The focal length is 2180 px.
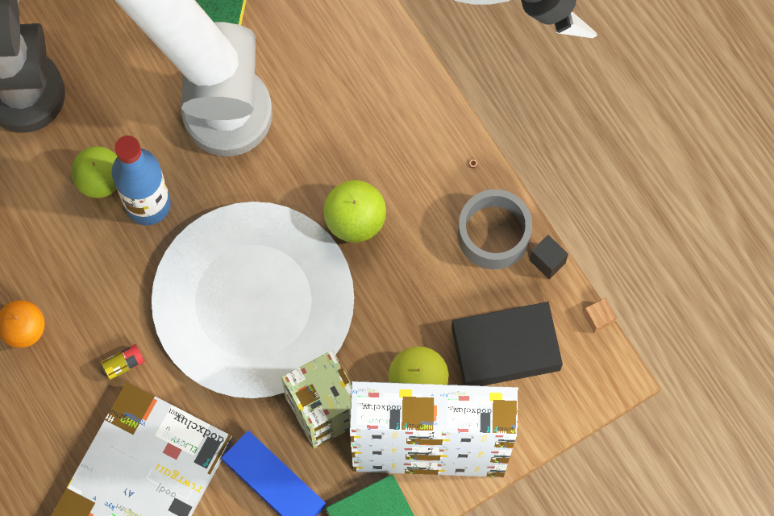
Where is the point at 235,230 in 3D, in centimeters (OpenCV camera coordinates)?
(-19.6, -3.5, 280.3)

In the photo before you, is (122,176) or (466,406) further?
(122,176)

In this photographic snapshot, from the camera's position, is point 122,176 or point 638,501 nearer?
point 122,176

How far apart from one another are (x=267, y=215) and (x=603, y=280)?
1023mm

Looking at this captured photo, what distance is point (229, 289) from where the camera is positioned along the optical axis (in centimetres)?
278.8

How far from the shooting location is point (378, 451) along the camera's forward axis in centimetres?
258.4

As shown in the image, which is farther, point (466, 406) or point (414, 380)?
point (414, 380)

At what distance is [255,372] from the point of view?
9.034 feet

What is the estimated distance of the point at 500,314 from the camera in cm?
274.1

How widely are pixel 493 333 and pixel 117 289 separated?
1.595ft

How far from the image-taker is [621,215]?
3.712m

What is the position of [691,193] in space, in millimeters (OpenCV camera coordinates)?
(521, -111, 3723)

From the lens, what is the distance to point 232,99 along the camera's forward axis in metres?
2.653

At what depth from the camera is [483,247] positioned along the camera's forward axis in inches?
110.55

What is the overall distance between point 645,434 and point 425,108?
97.5 cm

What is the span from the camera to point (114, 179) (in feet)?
8.796

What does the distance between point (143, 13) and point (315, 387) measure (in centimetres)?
51.0
